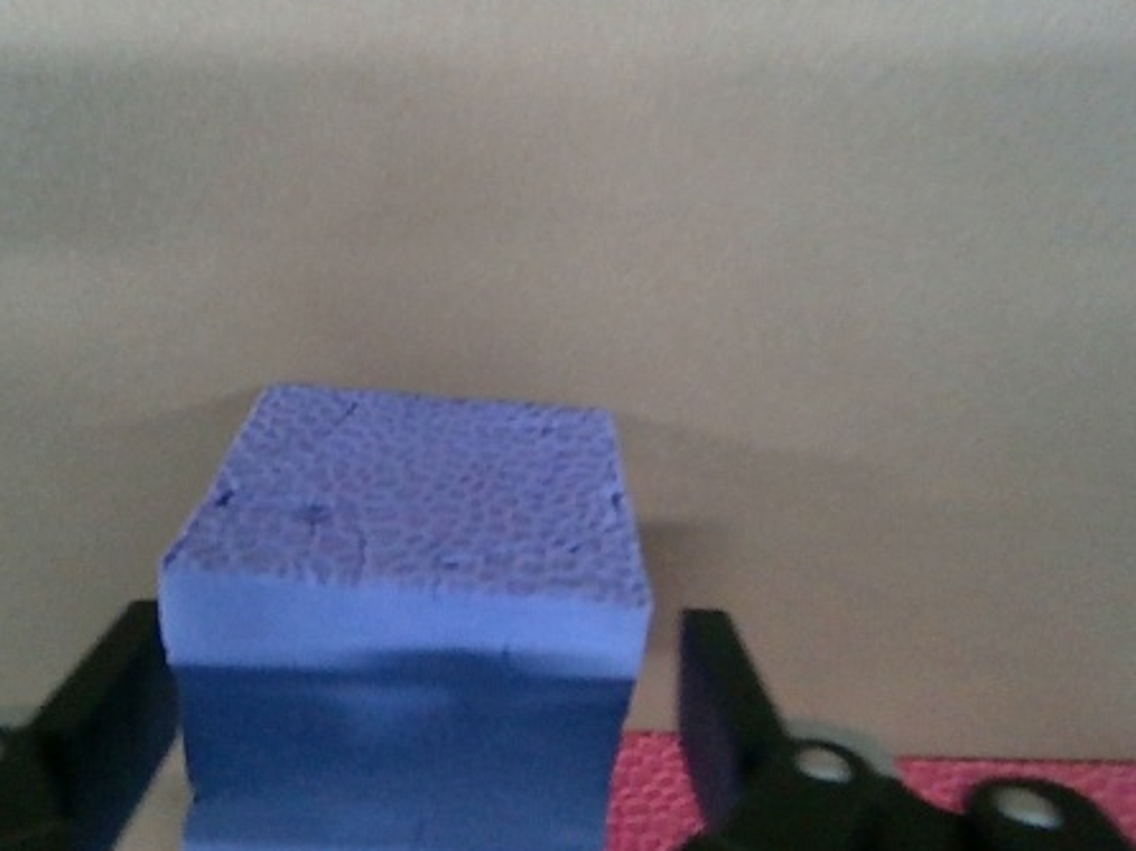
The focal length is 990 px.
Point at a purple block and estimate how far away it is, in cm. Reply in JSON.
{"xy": [408, 633], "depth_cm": 11.9}
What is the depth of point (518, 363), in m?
0.17
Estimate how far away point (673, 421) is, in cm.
17.1
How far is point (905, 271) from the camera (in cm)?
16.1
